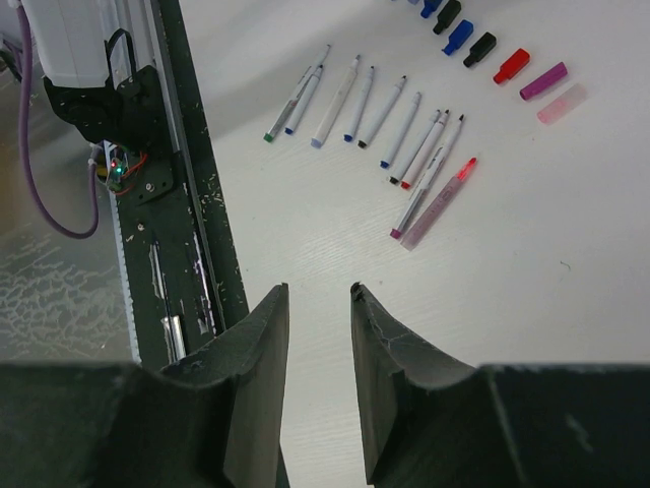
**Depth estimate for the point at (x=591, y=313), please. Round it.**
32 cm

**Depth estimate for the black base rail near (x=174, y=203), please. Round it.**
50 cm

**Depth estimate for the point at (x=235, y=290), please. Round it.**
46 cm

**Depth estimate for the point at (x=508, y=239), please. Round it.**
35 cm

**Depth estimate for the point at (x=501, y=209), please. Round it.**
35 cm

